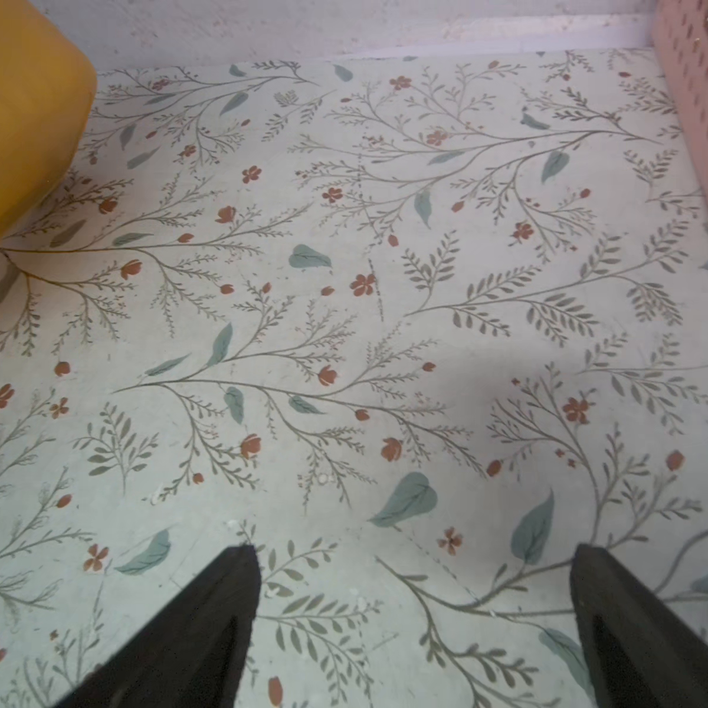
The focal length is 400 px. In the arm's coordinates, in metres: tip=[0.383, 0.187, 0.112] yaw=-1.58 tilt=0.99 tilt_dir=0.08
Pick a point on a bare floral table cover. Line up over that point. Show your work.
Bare floral table cover: at (365, 323)
Spot straight below the gripper: (443, 581)
Gap right in the image ~ -0.043 m
Gap up in the image ~ 0.130 m
Image right, in the arm's axes = (cos(yaw), sin(yaw)) = (cos(-1.58), sin(-1.58)) = (-0.009, -1.000)
Image up, in the arm's axes = (-sin(yaw), cos(yaw)) = (1.000, -0.009)
Move = gap right * image right + gap up * image up = -0.043 * (-0.009, -1.000) + 0.130 * (1.000, -0.009) = (0.130, 0.042) m
Goal = tip + move = (0.383, 0.187) + (0.130, 0.042) = (0.513, 0.229) m
Length of the move = sqrt(0.130**2 + 0.042**2) = 0.137 m
Lined up already (within 0.02 m)? 0.137 >= 0.02, so no
